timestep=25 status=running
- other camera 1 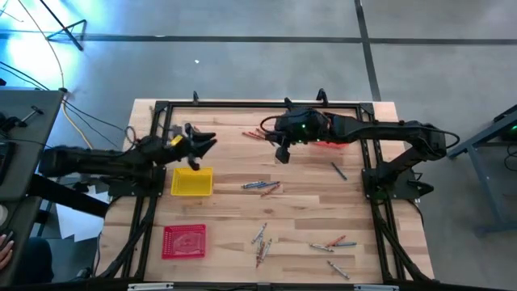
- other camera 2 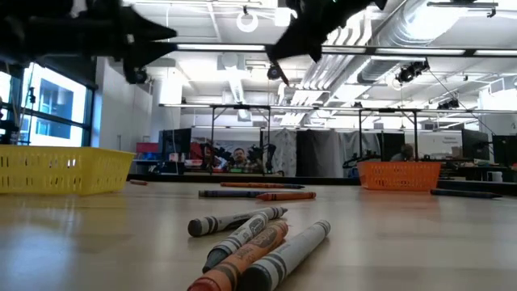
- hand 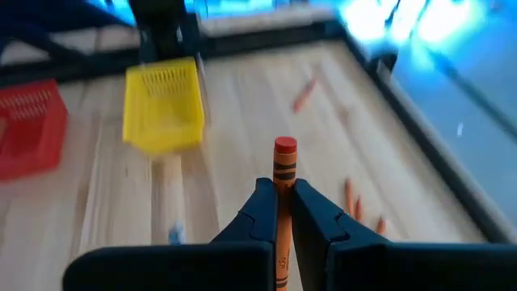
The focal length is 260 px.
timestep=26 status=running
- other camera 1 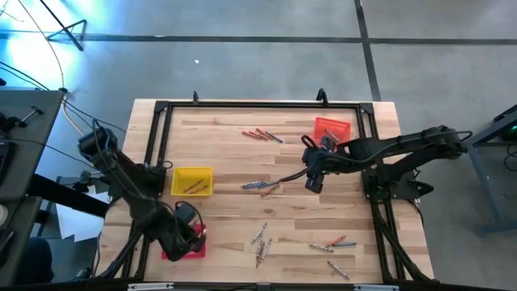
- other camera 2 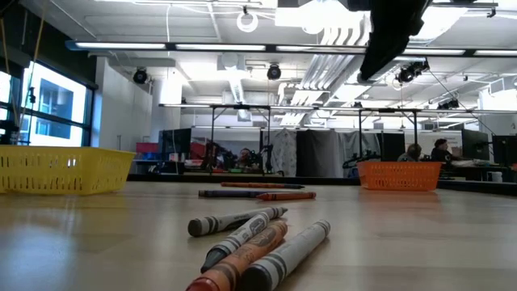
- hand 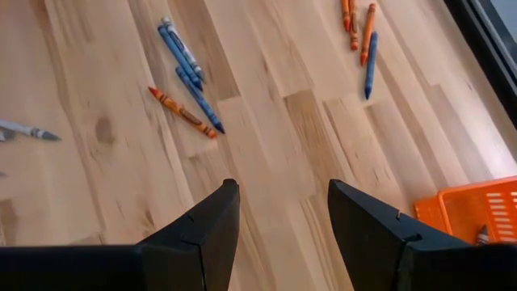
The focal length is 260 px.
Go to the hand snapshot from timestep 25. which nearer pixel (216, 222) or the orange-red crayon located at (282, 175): The orange-red crayon located at (282, 175).
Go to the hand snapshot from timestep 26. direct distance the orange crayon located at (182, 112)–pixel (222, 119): 4.4 centimeters.
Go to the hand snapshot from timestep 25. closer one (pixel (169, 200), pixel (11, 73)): Pixel (169, 200).
